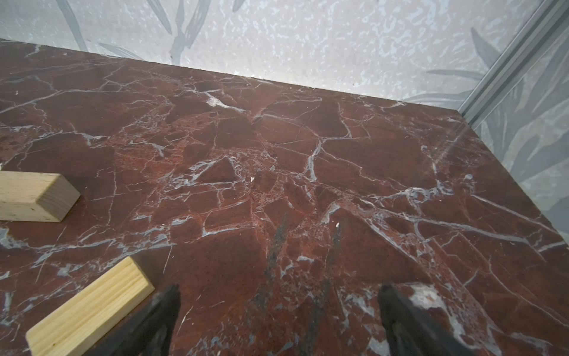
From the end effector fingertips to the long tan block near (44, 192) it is 205 mm.
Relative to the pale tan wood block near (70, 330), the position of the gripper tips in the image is higher.
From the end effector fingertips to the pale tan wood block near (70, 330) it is 135 mm.
